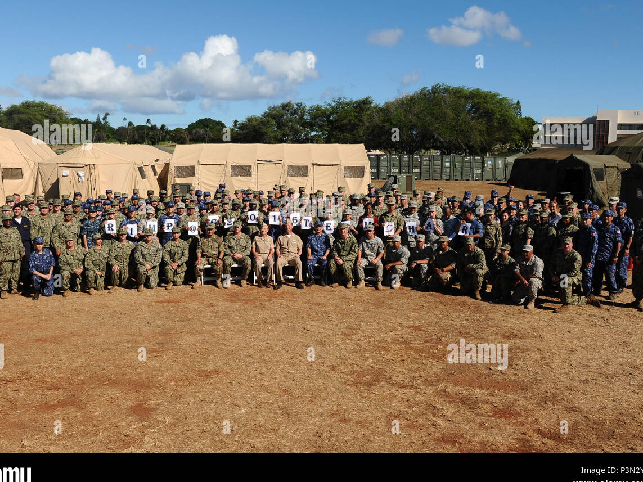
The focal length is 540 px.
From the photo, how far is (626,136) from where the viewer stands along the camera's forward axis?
35134 mm

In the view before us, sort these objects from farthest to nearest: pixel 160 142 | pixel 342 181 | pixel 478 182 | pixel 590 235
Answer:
1. pixel 160 142
2. pixel 478 182
3. pixel 342 181
4. pixel 590 235

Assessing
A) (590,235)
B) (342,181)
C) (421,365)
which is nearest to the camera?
(421,365)

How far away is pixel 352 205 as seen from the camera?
15.0 metres

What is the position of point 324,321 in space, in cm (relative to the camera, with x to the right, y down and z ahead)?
(6, 150, 1009)

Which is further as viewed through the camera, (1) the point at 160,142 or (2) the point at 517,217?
(1) the point at 160,142

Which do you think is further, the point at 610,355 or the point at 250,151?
the point at 250,151

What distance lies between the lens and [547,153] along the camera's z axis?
1510 inches

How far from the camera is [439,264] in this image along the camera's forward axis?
40.3 ft

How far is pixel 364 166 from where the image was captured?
97.9ft

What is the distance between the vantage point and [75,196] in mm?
16163

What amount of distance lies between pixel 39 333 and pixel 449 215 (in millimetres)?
9487

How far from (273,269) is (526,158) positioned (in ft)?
103

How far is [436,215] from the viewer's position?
1375 centimetres

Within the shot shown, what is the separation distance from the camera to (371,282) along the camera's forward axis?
42.4 ft

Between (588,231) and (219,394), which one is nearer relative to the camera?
(219,394)

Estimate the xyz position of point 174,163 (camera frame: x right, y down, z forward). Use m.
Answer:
(-8.16, -4.27, 29.59)

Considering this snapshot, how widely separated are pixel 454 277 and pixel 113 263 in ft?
25.4

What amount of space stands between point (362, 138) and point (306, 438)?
1923 inches

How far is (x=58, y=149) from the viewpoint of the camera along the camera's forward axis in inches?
2407

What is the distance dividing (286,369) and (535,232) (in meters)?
7.27

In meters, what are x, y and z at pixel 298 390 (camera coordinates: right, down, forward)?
(-0.30, 1.97, 7.10)
